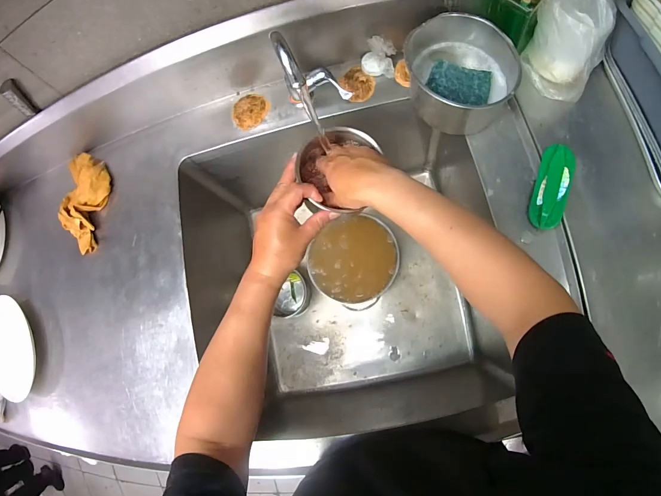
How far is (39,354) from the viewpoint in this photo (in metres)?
0.626

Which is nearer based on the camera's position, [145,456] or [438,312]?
[145,456]

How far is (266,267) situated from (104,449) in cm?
55.2

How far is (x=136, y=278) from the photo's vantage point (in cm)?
60.8

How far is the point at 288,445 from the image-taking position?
4.247 feet

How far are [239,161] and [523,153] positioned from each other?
1.781 ft

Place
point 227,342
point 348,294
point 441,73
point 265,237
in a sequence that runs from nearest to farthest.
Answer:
point 227,342 < point 265,237 < point 441,73 < point 348,294

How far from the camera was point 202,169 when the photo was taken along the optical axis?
0.706 metres

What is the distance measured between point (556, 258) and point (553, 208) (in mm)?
88

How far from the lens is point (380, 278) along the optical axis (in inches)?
31.54

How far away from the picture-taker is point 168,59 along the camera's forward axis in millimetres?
506

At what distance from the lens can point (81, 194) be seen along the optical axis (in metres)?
0.621

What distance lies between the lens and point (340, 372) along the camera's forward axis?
0.879 meters

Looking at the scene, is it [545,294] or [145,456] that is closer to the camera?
[545,294]

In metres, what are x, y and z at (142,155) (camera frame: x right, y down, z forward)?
(-0.382, -0.180, 0.660)

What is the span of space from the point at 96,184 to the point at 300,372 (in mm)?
649

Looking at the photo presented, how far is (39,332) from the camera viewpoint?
63.1 centimetres

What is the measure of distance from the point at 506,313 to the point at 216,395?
31.2cm

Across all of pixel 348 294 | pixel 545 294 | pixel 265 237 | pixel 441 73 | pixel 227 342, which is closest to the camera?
pixel 545 294

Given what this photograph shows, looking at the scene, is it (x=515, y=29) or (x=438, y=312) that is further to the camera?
(x=438, y=312)

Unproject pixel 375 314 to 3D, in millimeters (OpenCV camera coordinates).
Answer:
(111, 165, 894)

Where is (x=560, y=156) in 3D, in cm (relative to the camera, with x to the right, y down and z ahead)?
(34.0, -12.6, 45.3)

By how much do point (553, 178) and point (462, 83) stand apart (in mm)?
203
